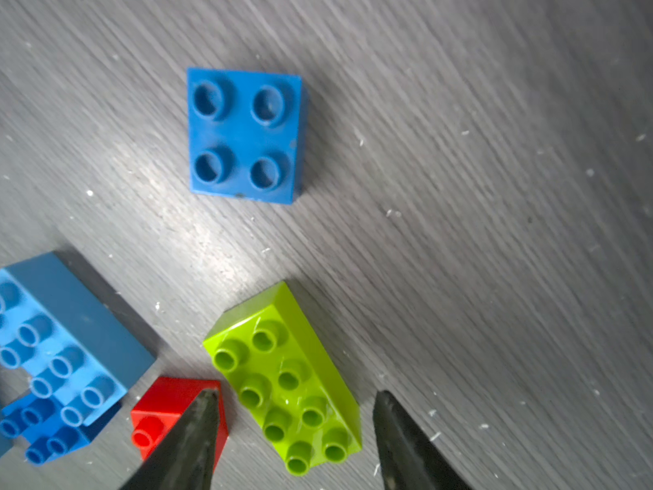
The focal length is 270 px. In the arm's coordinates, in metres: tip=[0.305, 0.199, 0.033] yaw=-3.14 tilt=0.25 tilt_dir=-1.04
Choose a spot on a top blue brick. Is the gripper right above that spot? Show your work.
Top blue brick: at (58, 335)
Going straight down, the gripper lands at: (310, 402)
Offset right in the image: about -0.100 m
Offset up in the image: about 0.013 m
Image right, in the arm's axes = (cos(yaw), sin(yaw)) = (cos(-3.14), sin(-3.14)) = (-1.000, -0.002)
Image up, in the arm's axes = (-sin(yaw), cos(yaw)) = (0.002, -1.000)
Move = offset right * image right + offset up * image up = -0.100 * (-1.000, -0.002) + 0.013 * (0.002, -1.000) = (0.100, -0.013) m
Goal = tip + move = (0.305, 0.199) + (0.100, -0.013) = (0.405, 0.186) m
Distance to move = sqrt(0.100^2 + (-0.013)^2) = 0.101 m
Lined up (within 0.02 m)? 0.101 >= 0.02, so no
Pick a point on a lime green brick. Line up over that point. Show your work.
Lime green brick: at (262, 344)
Going straight down, the gripper lands at: (310, 402)
Offset right in the image: about -0.015 m
Offset up in the image: about 0.021 m
Image right, in the arm's axes = (cos(yaw), sin(yaw)) = (cos(-3.14), sin(-3.14)) = (-1.000, -0.002)
Image up, in the arm's axes = (-sin(yaw), cos(yaw)) = (0.002, -1.000)
Move = offset right * image right + offset up * image up = -0.015 * (-1.000, -0.002) + 0.021 * (0.002, -1.000) = (0.015, -0.021) m
Goal = tip + move = (0.305, 0.199) + (0.015, -0.021) = (0.320, 0.178) m
Distance to move = sqrt(0.015^2 + (-0.021)^2) = 0.026 m
Already lined up (within 0.02 m)? 0.026 >= 0.02, so no
